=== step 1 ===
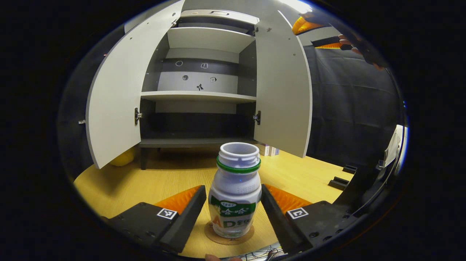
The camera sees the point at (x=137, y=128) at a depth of 0.297 meters.
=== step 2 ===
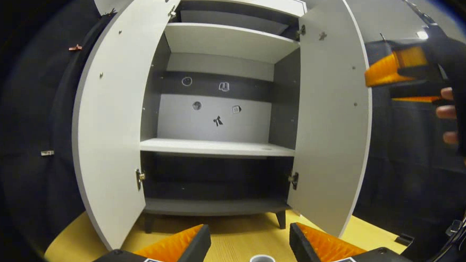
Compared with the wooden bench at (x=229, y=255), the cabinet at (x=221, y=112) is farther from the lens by 0.373 meters.
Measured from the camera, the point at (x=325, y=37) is 0.380 meters away.
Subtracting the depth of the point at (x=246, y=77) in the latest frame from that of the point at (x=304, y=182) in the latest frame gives -0.306 meters.
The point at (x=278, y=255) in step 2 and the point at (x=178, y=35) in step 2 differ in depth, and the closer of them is the point at (x=278, y=255) in step 2.
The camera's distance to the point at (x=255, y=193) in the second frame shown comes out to 0.597 meters.
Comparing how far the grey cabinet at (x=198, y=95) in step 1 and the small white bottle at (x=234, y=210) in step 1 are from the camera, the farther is the grey cabinet.
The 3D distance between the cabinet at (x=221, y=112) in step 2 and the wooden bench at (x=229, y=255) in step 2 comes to 0.620 meters.
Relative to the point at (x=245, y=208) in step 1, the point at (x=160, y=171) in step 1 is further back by 0.274 meters.
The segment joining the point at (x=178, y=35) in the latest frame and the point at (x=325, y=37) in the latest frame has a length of 0.501 meters.
